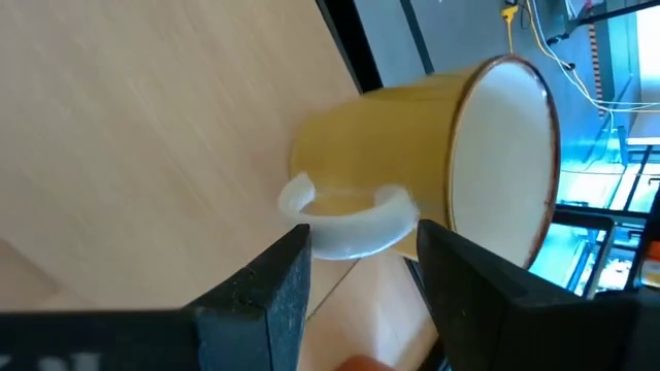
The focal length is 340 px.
To touch the yellow mug, the robot must shift its gripper 3.0cm right, 1.8cm up and 2.2cm forward.
